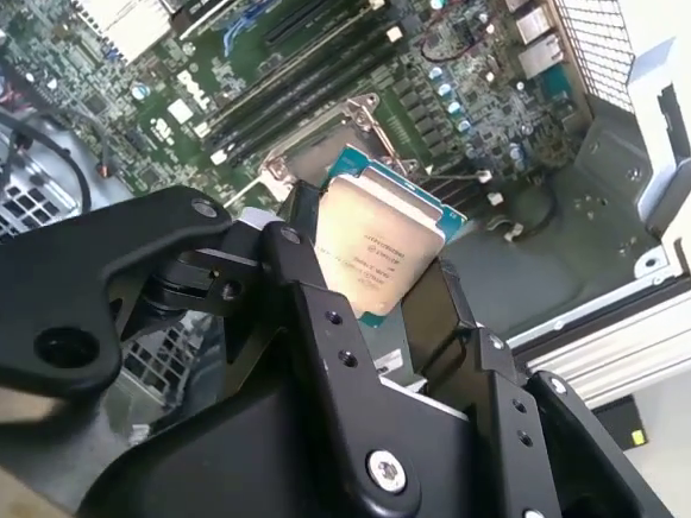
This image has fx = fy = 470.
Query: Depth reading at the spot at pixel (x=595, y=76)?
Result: I'd estimate 25.9 cm.
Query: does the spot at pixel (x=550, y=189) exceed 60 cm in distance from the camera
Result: no
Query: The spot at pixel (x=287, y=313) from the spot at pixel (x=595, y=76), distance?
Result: About 25.3 cm, straight-line.
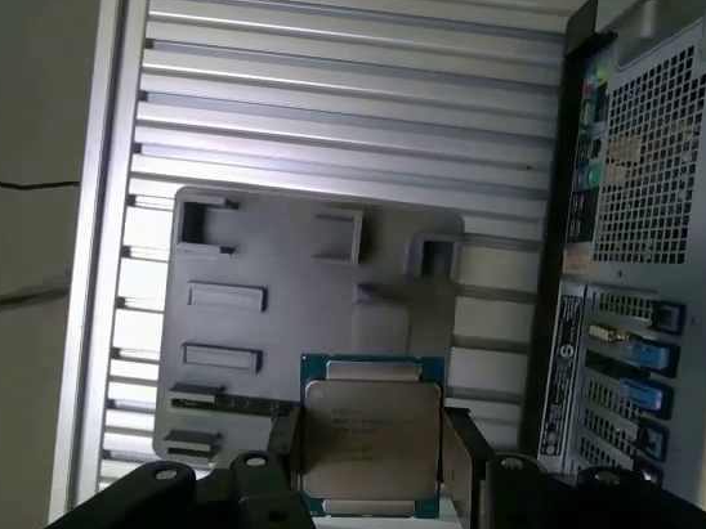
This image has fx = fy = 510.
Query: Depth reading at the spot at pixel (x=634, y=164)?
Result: I'd estimate 30.2 cm.
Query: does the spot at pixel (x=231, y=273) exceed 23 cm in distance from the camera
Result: yes
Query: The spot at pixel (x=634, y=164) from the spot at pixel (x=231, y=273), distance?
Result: About 27.4 cm, straight-line.
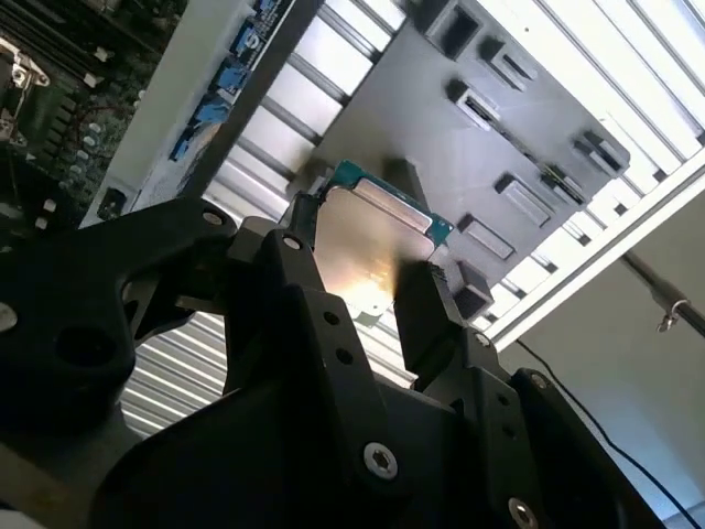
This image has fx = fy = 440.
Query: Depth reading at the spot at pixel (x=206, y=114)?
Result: I'd estimate 21.2 cm.
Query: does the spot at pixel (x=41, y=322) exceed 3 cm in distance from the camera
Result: yes
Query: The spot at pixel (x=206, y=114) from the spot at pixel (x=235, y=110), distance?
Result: About 12.7 cm, straight-line.
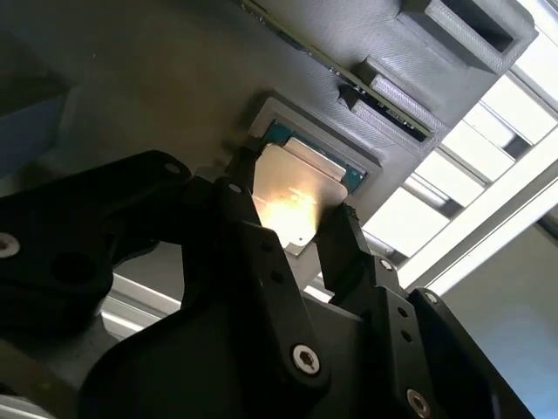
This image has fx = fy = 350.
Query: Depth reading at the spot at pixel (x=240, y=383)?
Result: I'd estimate 6.4 cm.
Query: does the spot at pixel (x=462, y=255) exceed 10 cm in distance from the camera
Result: yes
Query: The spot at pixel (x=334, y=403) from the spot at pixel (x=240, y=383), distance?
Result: About 1.8 cm, straight-line.
